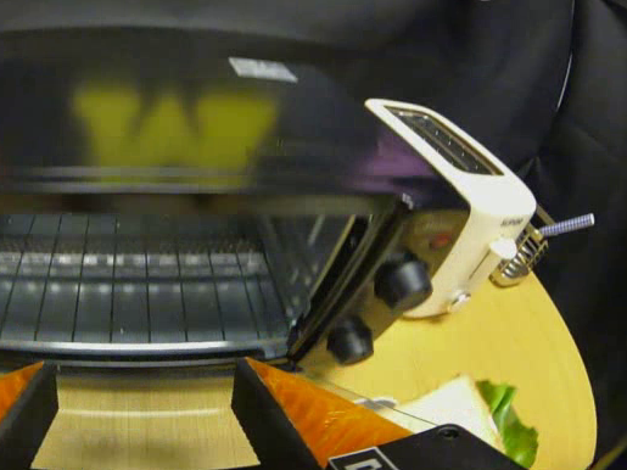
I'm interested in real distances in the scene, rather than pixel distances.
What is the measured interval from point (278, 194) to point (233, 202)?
0.70 inches

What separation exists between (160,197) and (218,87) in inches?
5.20

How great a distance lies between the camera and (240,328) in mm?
264

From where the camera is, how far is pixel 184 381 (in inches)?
10.36

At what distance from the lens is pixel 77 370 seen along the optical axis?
0.207 m

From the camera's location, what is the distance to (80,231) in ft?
0.908

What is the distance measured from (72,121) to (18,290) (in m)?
0.160

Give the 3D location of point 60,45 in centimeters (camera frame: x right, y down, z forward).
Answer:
(-32.6, -30.8, 39.6)

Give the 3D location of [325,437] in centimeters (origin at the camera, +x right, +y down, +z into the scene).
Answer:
(1.0, 6.7, 10.2)

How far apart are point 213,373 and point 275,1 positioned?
0.552 metres

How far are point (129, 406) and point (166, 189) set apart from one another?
0.202 meters

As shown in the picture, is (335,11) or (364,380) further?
(335,11)

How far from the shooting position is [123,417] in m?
0.223

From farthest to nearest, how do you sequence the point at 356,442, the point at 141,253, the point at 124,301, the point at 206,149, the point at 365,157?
the point at 141,253
the point at 124,301
the point at 365,157
the point at 206,149
the point at 356,442

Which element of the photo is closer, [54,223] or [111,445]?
[111,445]

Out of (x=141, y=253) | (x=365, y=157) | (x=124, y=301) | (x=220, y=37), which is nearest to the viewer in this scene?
(x=365, y=157)

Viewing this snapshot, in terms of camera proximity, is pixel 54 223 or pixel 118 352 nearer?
pixel 118 352

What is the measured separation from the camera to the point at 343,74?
1.948 ft

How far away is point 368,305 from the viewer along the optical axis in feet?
0.737

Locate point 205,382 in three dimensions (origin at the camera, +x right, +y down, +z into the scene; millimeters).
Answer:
(-73, 129, 269)

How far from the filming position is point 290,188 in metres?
0.151

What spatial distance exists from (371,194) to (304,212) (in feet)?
0.108

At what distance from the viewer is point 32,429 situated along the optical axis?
0.090m
